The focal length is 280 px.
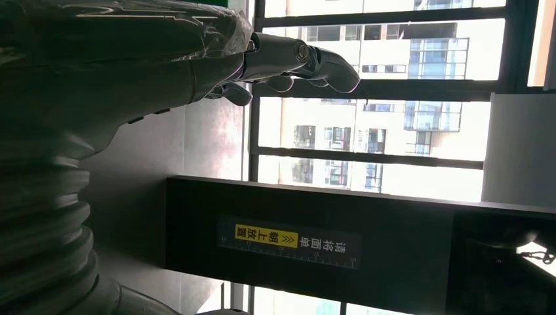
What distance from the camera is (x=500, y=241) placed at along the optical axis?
316 mm

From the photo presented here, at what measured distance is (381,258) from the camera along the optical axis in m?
0.350

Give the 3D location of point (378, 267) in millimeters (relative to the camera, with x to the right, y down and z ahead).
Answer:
(125, 135, 352)

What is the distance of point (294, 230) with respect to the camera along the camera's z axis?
37.8cm

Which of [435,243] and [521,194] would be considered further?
[521,194]

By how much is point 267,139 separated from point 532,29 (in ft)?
7.260

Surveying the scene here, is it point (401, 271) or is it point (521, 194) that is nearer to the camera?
point (401, 271)

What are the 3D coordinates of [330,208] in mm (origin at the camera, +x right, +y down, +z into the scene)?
(66, 63, 364)

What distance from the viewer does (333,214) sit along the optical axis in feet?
1.191

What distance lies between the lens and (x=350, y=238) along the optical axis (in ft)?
1.177

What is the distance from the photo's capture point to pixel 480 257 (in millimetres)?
321

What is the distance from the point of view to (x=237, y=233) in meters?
0.401

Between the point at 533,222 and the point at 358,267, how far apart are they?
19.8 cm

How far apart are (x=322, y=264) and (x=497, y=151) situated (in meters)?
2.200

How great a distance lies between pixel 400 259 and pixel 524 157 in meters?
2.210

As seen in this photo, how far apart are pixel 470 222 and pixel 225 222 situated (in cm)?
30.8

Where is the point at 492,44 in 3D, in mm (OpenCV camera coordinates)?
(1618, -875, 2117)

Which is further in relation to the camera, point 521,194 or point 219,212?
point 521,194

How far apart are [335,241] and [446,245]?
5.08 inches

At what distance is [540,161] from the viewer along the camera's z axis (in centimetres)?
189.1

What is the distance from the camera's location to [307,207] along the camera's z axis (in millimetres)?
372
